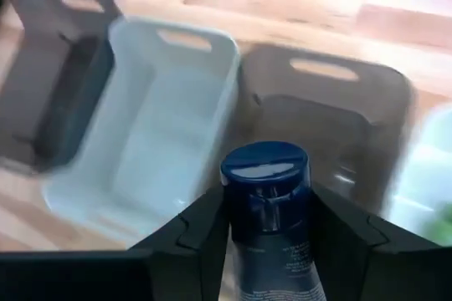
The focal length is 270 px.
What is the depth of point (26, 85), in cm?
37.9
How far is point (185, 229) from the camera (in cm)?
6.8
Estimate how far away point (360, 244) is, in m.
0.066
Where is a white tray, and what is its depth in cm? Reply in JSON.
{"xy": [133, 179], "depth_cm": 31.5}
